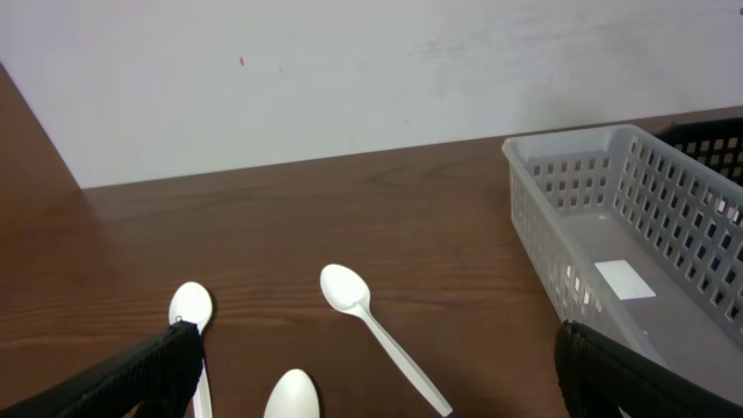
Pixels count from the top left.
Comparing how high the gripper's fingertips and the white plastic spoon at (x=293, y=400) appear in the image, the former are higher.
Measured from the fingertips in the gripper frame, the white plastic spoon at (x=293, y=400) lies 5.4 centimetres left, 15.6 centimetres down and 10.1 centimetres forward.
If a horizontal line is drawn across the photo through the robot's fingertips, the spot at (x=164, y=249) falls above it.
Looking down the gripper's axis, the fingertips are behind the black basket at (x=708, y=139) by 27.0 centimetres.
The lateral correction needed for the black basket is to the right.
